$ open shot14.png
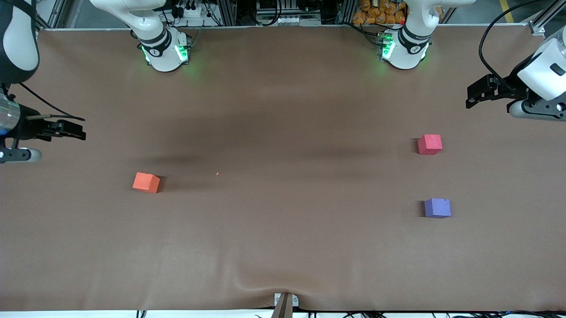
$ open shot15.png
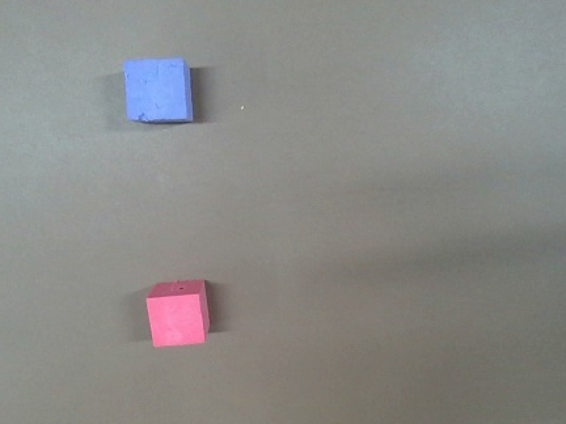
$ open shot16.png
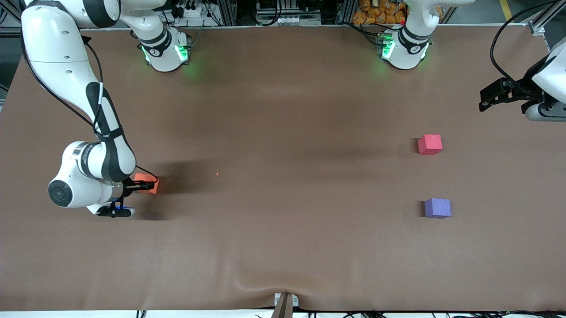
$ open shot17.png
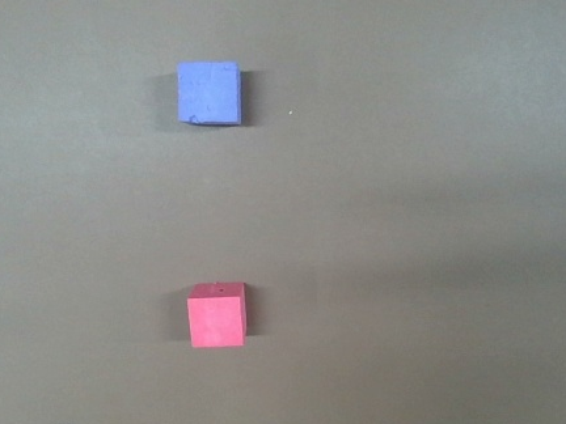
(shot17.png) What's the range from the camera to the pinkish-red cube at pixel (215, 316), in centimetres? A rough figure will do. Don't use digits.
Fifty-seven centimetres.
